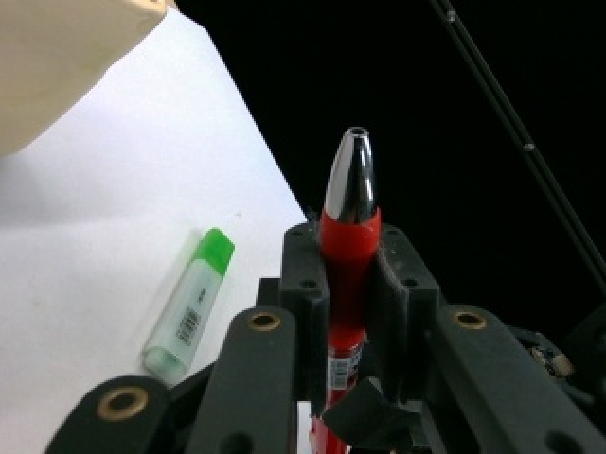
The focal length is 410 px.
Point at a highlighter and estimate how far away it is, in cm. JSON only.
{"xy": [171, 345], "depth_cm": 21.2}
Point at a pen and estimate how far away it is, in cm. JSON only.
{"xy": [349, 216], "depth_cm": 8.9}
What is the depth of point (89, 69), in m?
0.164
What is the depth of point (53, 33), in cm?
13.6
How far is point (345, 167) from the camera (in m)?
0.087
